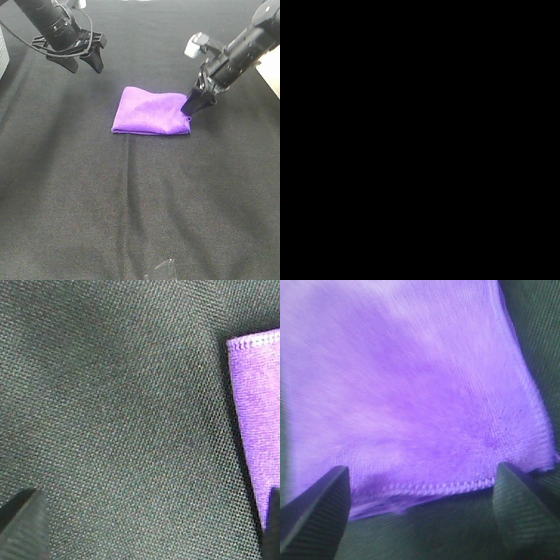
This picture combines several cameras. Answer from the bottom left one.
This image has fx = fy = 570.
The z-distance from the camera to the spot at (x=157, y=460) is 211 millimeters.
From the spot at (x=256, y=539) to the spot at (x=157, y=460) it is 51 millimeters.
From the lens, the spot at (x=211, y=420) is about 218 millimeters away.
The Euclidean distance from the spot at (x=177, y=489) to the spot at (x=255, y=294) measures 83 millimeters.
